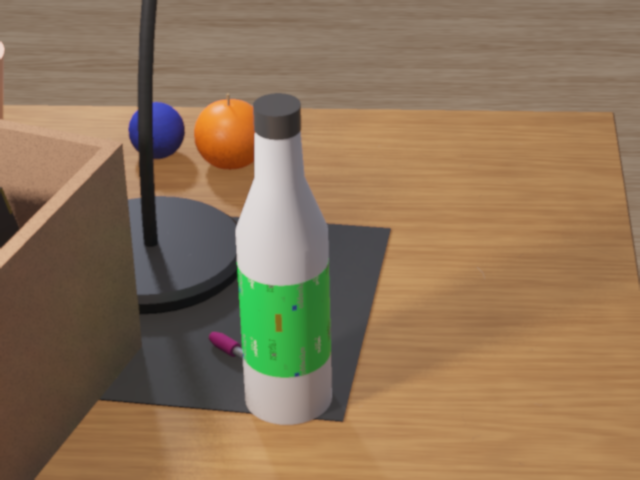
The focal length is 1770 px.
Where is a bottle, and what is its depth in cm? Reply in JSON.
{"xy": [283, 275], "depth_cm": 113.4}
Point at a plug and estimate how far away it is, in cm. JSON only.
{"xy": [226, 344], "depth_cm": 126.3}
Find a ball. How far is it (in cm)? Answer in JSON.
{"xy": [163, 130], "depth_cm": 147.5}
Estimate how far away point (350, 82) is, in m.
3.102
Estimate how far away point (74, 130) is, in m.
1.551
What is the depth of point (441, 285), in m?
1.339
